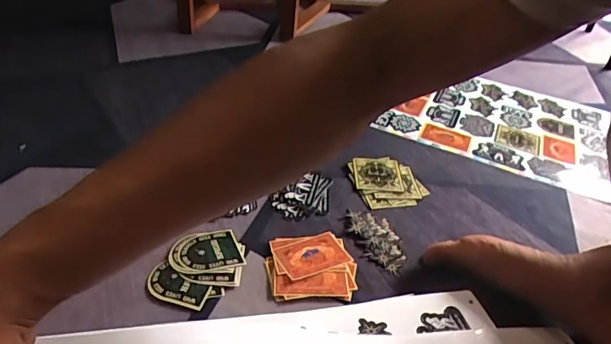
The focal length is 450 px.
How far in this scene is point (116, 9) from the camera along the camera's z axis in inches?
38.73

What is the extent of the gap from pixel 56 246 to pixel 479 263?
39.8 cm

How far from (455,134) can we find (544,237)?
23.3 centimetres

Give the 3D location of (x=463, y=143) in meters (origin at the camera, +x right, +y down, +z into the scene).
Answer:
(0.257, -0.047, 0.723)

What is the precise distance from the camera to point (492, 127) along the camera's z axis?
76.9 centimetres

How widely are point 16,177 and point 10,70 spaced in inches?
12.14

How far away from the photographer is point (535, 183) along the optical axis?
0.661 m

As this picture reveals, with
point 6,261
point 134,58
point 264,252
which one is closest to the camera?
point 6,261

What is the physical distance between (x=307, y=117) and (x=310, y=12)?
80.8 centimetres

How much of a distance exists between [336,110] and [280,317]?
21.5cm

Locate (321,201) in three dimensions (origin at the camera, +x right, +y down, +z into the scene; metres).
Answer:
(0.021, 0.038, 0.578)

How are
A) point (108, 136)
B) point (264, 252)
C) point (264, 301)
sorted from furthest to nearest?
point (108, 136) > point (264, 252) > point (264, 301)

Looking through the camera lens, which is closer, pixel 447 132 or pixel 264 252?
pixel 264 252

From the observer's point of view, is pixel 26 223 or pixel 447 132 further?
pixel 447 132

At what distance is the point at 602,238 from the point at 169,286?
52.7cm

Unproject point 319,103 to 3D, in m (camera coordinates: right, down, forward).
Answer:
(0.009, -0.043, 0.281)

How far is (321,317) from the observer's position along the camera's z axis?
0.415 m

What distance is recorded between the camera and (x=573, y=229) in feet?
1.910

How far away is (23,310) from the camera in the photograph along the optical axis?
0.222 m

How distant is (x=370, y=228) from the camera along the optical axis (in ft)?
1.803

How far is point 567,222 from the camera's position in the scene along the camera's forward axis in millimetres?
595

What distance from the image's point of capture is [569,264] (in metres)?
0.432

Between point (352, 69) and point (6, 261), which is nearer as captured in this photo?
point (6, 261)
